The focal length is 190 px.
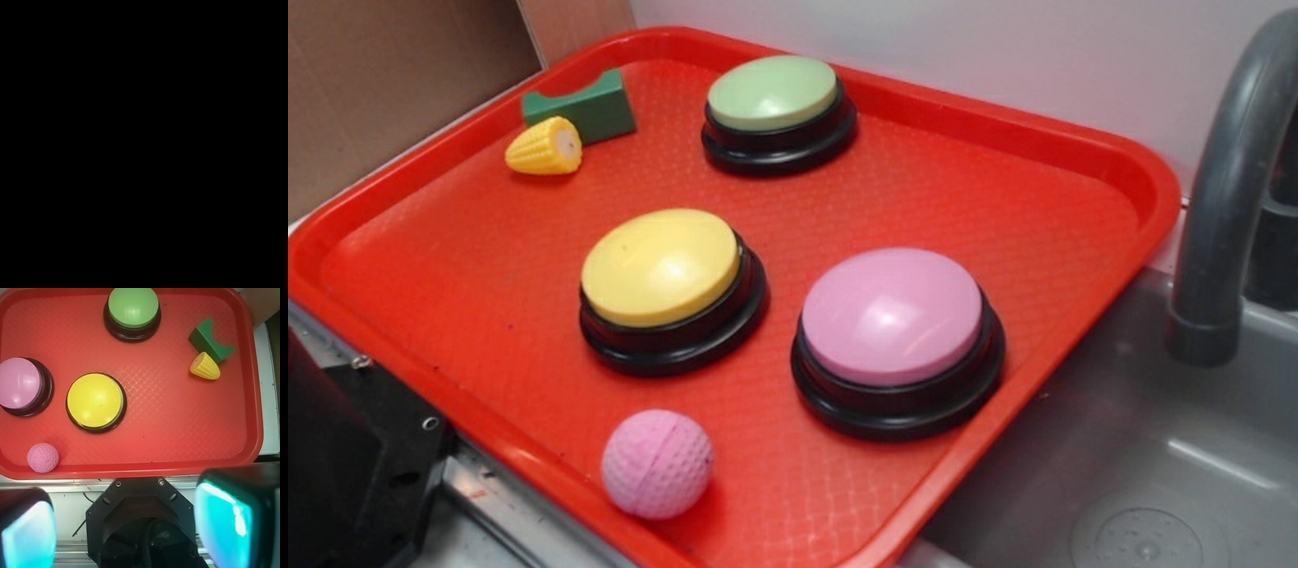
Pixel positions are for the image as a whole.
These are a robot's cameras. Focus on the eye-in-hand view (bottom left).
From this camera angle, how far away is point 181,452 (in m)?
0.301

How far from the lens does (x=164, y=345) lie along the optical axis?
1.023 ft

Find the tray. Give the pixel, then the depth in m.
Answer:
(182, 446), 0.302 m

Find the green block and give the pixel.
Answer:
(211, 340)

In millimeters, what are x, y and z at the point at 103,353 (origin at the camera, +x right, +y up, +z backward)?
(-57, 118, -302)

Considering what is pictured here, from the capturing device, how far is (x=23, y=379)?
253mm

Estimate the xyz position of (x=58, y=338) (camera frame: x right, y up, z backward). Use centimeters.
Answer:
(-13.0, 14.4, -29.7)

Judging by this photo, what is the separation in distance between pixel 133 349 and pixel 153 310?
62mm

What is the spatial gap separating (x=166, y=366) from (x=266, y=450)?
21.4 centimetres

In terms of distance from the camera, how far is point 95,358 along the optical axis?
301mm

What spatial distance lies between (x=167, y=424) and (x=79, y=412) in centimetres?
13.4

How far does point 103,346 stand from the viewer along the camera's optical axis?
303 mm

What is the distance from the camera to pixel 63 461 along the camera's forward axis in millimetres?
284

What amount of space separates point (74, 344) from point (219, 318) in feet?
0.810

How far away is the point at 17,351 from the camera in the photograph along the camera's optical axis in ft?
0.951

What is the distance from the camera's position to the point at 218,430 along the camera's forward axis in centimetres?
30.9
